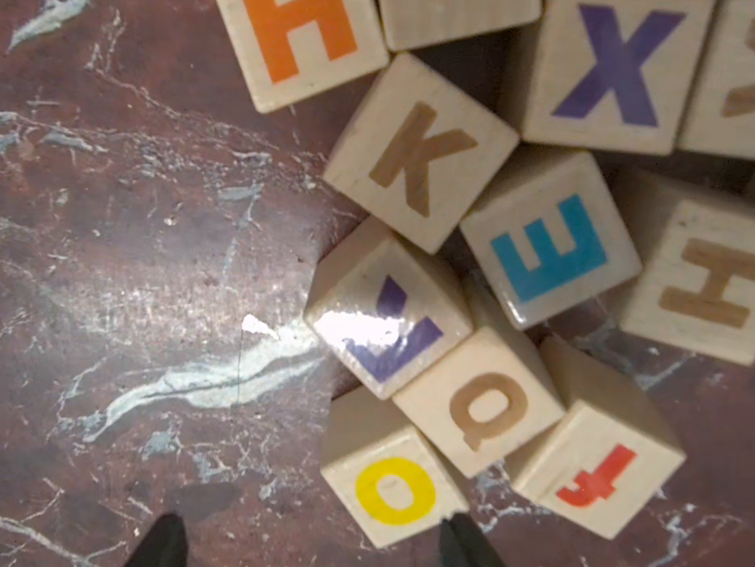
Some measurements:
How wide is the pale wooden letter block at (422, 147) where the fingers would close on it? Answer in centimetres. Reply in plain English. Just about 3.1 centimetres.
